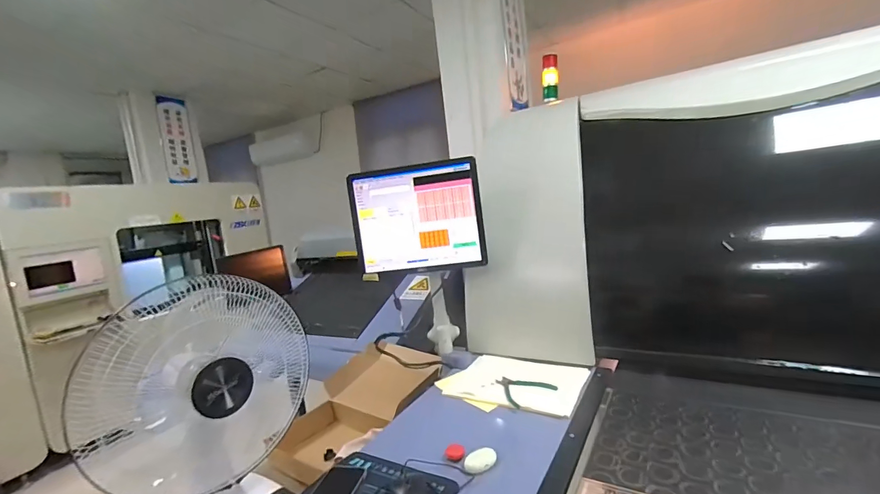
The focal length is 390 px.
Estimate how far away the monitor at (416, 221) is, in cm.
113.3
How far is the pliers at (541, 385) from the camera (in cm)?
96.4
